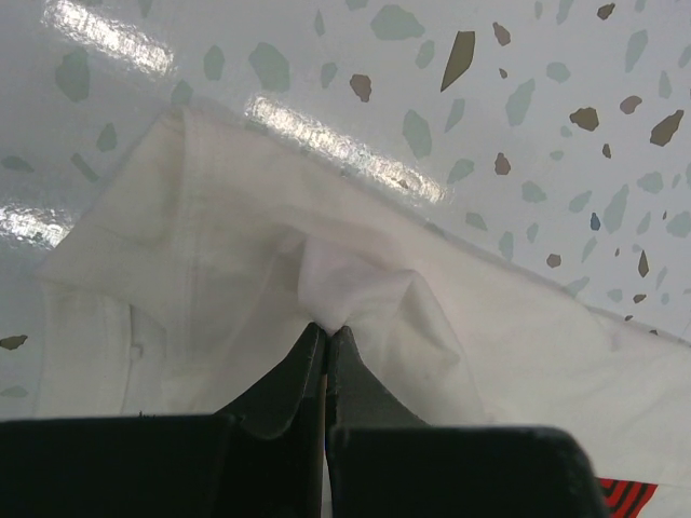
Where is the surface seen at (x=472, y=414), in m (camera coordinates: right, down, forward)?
(0.064, 0.082, 0.224)

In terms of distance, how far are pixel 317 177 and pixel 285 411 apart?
0.365 feet

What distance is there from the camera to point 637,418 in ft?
0.926

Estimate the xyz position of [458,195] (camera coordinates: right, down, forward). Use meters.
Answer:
(0.049, -0.031, 0.196)

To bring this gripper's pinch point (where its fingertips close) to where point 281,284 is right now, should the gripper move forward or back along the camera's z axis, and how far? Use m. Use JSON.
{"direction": "forward", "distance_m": 0.033}

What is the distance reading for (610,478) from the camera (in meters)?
0.294

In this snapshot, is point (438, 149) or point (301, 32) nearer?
point (301, 32)

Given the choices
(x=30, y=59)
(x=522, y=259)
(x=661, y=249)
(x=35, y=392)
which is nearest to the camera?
(x=30, y=59)

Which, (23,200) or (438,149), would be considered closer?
(23,200)

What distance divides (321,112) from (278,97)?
1.8 centimetres

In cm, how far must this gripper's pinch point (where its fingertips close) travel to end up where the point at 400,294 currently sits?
6.0

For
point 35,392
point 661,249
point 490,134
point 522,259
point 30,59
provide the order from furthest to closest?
point 661,249 → point 522,259 → point 490,134 → point 35,392 → point 30,59

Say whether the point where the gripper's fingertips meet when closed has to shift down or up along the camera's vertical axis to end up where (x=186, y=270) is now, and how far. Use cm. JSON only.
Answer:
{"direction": "up", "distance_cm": 2.1}

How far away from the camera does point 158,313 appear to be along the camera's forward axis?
165 mm

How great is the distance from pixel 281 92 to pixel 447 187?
8.4 cm

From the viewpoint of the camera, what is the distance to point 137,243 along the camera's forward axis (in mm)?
154

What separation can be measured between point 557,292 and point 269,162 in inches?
6.60

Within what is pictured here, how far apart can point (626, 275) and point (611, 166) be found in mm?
70

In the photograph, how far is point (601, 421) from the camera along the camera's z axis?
27.1 centimetres

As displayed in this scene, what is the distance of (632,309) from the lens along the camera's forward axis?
0.260 meters

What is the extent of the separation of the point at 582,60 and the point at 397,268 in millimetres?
131

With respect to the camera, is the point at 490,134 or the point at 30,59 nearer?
the point at 30,59

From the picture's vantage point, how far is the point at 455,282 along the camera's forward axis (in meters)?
0.208

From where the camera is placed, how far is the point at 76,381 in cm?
16.3

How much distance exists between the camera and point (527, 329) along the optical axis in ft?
0.744

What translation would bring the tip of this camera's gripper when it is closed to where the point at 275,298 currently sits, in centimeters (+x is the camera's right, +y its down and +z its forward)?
(-2.5, -0.9, 3.5)

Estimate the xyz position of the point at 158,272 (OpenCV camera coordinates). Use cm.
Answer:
(-7.4, 0.4, 16.0)
